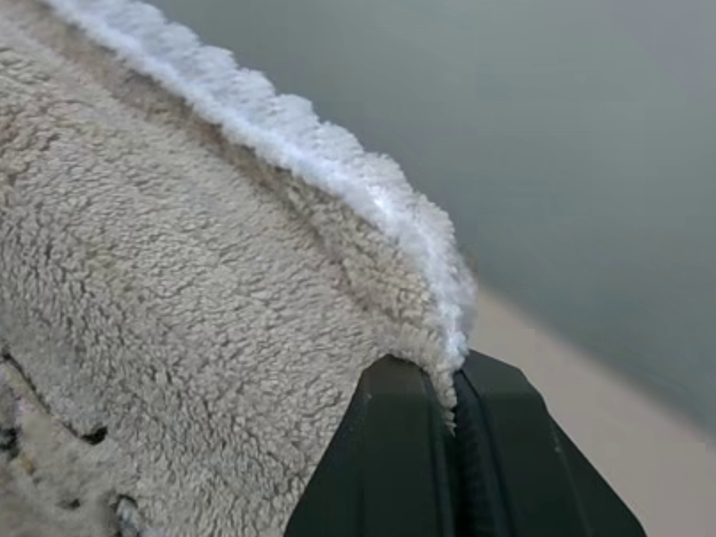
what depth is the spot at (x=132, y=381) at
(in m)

0.111 metres.

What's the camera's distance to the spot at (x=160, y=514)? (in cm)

12.0 centimetres.

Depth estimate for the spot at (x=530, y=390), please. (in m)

0.082 metres.

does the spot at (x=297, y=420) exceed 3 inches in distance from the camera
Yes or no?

Yes.

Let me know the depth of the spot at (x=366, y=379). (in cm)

8.4 centimetres.

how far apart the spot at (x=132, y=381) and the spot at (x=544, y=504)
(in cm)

7.1 centimetres.

